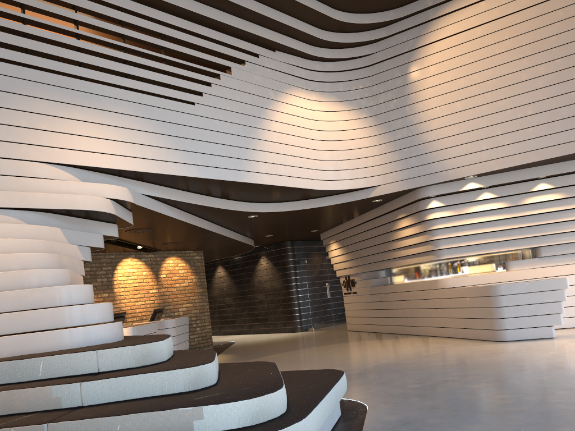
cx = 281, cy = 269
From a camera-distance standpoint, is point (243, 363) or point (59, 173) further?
point (59, 173)

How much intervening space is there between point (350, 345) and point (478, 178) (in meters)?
3.83

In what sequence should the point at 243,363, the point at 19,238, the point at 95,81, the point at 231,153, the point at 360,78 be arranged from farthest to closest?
1. the point at 360,78
2. the point at 231,153
3. the point at 95,81
4. the point at 19,238
5. the point at 243,363

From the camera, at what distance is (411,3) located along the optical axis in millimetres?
8307

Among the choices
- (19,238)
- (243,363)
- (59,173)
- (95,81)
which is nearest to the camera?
(243,363)

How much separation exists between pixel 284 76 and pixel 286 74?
0.04 m

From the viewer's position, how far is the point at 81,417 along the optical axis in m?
2.97

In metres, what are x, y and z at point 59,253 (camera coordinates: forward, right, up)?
(5.25, -2.36, 0.16)

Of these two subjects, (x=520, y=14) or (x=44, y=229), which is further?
(x=520, y=14)

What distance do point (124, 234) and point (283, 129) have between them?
3.35m

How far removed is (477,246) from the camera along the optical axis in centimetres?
881

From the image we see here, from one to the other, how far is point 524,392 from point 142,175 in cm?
503

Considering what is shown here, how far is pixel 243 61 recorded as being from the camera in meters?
7.81

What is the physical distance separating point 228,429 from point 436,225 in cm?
686

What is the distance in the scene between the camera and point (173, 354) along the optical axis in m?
4.36

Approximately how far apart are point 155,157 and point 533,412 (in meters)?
5.07

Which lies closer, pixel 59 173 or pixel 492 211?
pixel 59 173

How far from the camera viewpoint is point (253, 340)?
13.5 m

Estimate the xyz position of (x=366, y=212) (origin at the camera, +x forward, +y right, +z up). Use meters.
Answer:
(10.78, 1.84, 1.22)

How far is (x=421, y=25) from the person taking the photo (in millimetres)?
8356

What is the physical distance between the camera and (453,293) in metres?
8.84

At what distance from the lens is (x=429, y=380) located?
18.1 ft

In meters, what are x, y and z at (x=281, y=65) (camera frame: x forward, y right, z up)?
(8.31, -0.01, 3.41)
